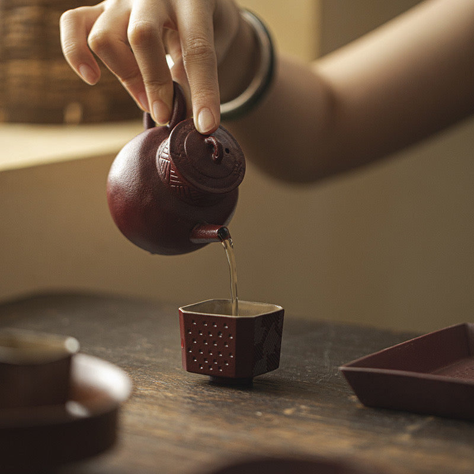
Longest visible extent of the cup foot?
2.6 cm
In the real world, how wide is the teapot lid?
4.9 cm
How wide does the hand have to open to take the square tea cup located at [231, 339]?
5.8 cm
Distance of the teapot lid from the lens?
60.3 cm
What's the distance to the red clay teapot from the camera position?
60.1 cm
